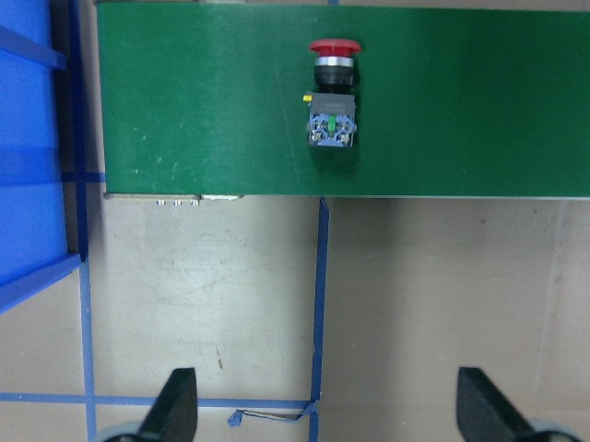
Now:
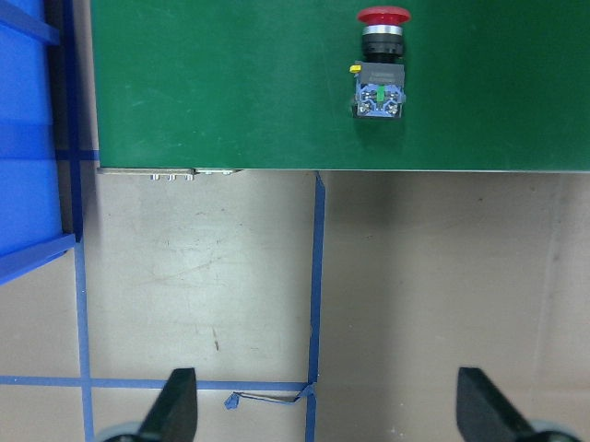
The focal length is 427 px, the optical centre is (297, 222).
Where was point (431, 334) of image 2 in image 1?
[433, 354]
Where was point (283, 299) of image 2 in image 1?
[286, 319]
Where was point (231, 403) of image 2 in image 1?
[234, 421]
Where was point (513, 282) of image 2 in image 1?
[515, 303]
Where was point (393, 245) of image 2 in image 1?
[395, 266]
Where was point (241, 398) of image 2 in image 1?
[243, 415]
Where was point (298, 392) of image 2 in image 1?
[301, 410]
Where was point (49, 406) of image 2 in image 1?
[54, 423]
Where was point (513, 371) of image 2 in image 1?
[514, 390]
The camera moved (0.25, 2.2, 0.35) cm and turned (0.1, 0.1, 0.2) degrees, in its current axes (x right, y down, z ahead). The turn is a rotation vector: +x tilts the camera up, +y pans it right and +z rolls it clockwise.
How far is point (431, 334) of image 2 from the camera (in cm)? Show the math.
Match in image 1: (433, 354)
Lens distortion: small
With the camera's turn undone = (433, 354) rotated by (-0.1, -0.1, -0.2) degrees = (433, 354)
Shift in y = 354 - 334 = 20 px
Pixels from centre = 354 - 222 = 132 px
Depth = (focal length * move down - pixels from centre * move ahead) / shift = (427 * 2.2 - 132 * 0.35) / 20 = (939.4 - 46.2) / 20 = 893.2 / 20 = 44.7 cm
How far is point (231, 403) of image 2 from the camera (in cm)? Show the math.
Match in image 1: (234, 421)
Lens distortion: small
With the camera's turn undone = (234, 421) rotated by (-0.1, -0.1, -0.2) degrees = (234, 422)
Shift in y = 422 - 403 = 19 px
Pixels from centre = 422 - 222 = 200 px
Depth = (focal length * move down - pixels from centre * move ahead) / shift = (427 * 2.2 - 200 * 0.35) / 19 = (939.4 - 70) / 19 = 869.4 / 19 = 45.8 cm
